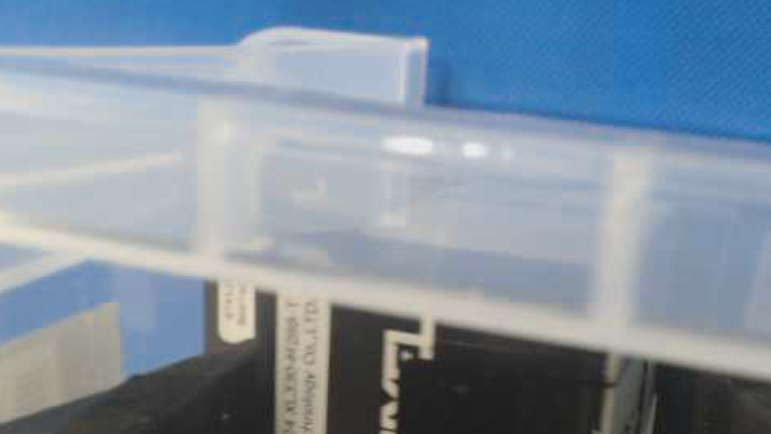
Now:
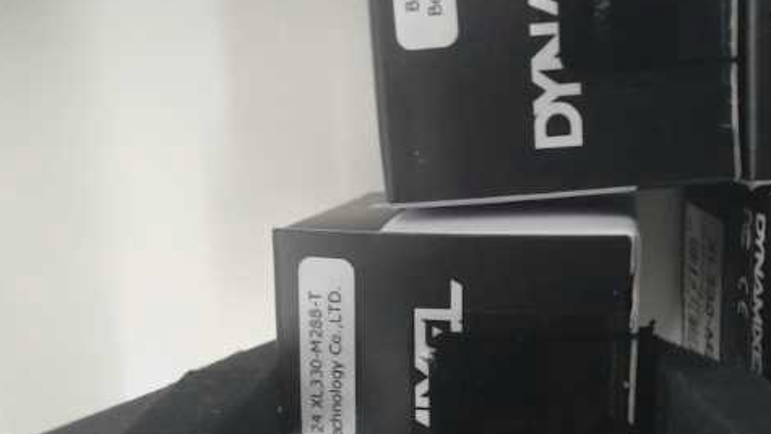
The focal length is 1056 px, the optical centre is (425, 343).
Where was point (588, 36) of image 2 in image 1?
out of view
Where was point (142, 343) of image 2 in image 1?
out of view
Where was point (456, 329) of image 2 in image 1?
moved
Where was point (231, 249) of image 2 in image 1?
out of view
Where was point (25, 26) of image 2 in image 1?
out of view
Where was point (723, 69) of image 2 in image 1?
out of view
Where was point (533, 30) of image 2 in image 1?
out of view
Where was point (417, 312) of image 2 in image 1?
moved
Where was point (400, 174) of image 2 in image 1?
out of view
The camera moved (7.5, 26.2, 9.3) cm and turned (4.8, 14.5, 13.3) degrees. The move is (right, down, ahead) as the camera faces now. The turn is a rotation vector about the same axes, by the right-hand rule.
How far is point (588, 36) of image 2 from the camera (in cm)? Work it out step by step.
Match in image 1: out of view, so can't triangulate
Depth by eye ≈ 13.9 cm
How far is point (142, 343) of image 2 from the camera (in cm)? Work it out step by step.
Match in image 1: out of view, so can't triangulate
Depth by eye ≈ 20.2 cm
